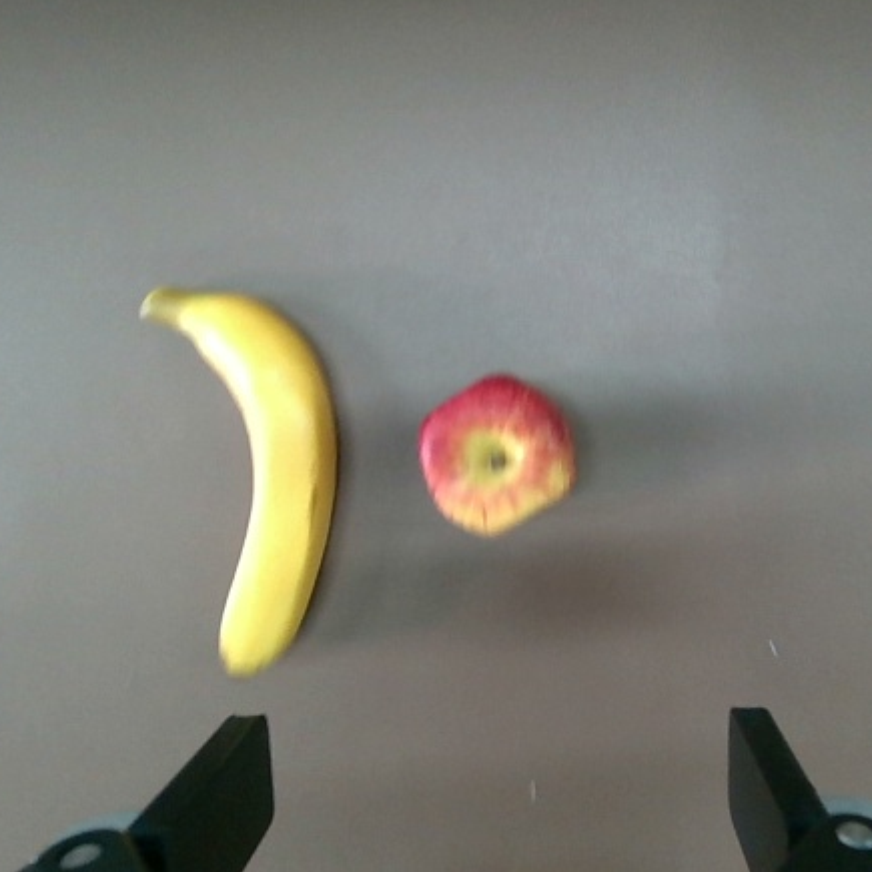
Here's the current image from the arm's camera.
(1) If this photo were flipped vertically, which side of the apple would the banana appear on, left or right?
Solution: left
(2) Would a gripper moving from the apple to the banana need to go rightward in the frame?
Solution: no
